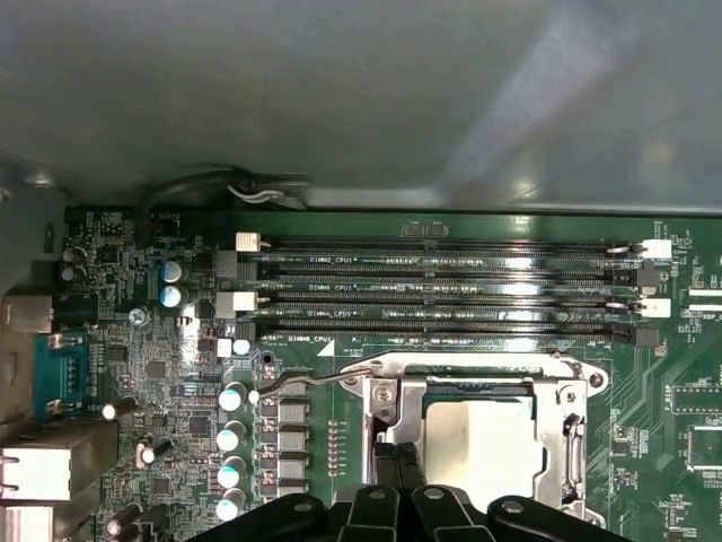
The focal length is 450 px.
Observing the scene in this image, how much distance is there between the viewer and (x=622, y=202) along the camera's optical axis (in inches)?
6.21

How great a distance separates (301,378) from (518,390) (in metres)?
0.08

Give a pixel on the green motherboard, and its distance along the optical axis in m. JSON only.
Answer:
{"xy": [648, 452], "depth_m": 0.171}

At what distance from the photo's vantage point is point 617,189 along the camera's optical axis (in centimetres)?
13.7

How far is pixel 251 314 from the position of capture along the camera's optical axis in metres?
0.17

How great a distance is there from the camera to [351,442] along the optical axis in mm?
171

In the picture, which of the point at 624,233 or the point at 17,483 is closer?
the point at 17,483

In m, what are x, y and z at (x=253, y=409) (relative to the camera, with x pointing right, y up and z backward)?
(-0.041, -0.051, -0.171)

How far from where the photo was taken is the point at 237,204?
170 millimetres

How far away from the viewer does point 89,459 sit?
6.06 inches

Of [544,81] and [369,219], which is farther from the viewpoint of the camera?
[369,219]

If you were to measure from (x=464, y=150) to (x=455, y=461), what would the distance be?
0.372 feet

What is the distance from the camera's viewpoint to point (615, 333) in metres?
0.16

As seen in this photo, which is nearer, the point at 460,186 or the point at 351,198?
the point at 460,186

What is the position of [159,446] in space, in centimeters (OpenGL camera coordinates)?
(-7.4, -6.2, -16.3)

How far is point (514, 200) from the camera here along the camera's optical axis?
15.7 centimetres

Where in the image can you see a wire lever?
(315, 382)

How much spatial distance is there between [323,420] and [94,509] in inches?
3.67

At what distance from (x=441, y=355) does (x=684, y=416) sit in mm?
98

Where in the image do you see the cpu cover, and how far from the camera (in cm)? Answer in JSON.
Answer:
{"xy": [569, 422], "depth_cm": 16.5}
